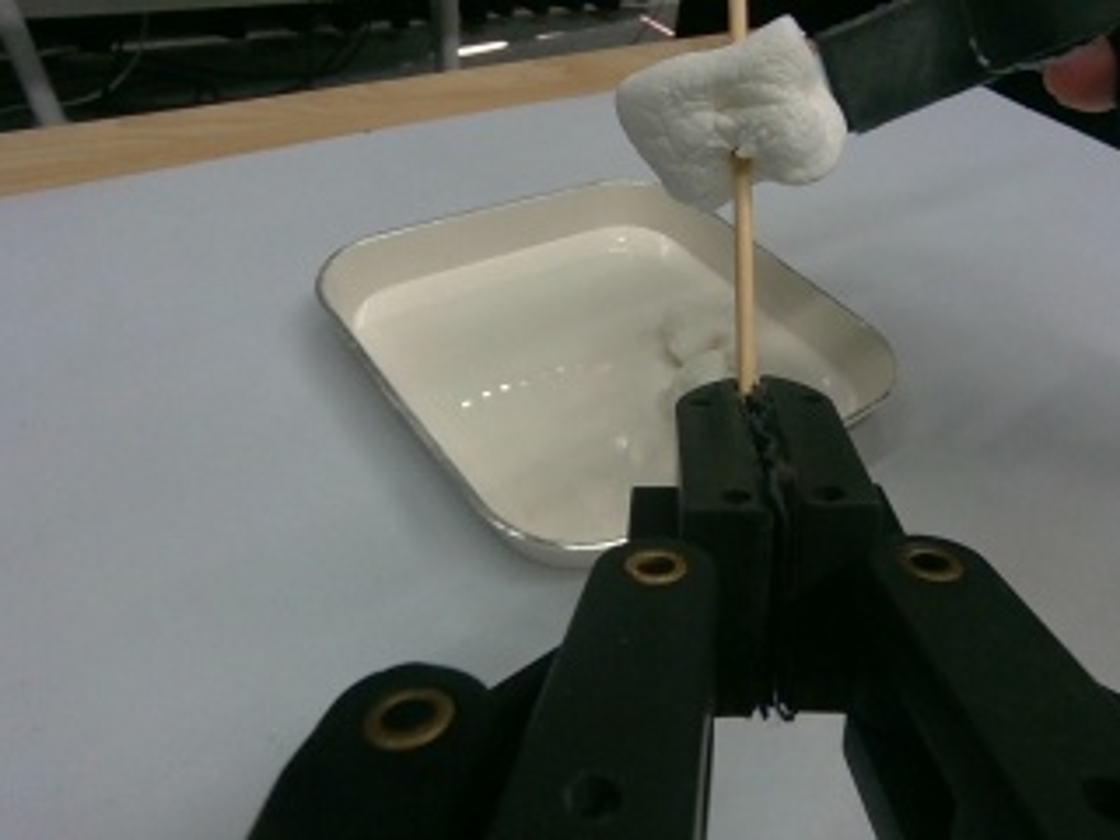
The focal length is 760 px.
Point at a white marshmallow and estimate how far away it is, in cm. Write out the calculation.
Location: (729, 106)
Endpoints: (644, 157), (827, 87)
Size in the image = sqrt((827 - 644)^2 + (157 - 87)^2) = 196 px
True size: about 4.1 cm
Distance = focal length * true size / size in the image = 760 * 4.1 / 196 = 15.9 cm
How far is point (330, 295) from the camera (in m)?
0.24
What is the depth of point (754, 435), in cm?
9.3
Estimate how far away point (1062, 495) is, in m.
0.25
